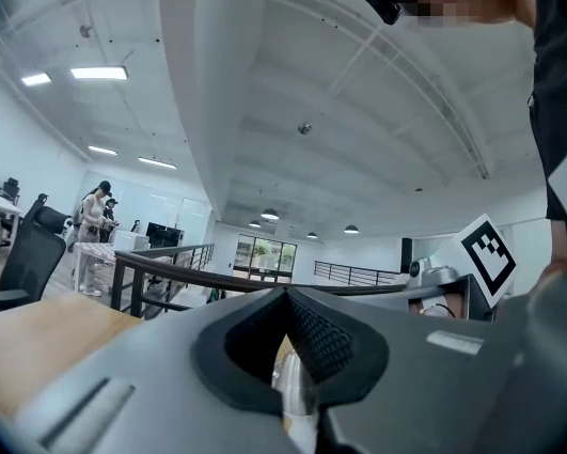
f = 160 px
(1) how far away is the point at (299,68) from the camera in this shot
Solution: I'd say 63.3 in.
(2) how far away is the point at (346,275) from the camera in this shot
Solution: I'd say 244.6 in.
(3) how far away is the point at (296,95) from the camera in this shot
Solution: I'd say 82.1 in.
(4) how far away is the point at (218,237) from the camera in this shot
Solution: I'd say 276.6 in.
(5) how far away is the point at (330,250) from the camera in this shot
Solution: I'd say 269.2 in.
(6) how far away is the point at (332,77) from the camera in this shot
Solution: I'd say 64.9 in.
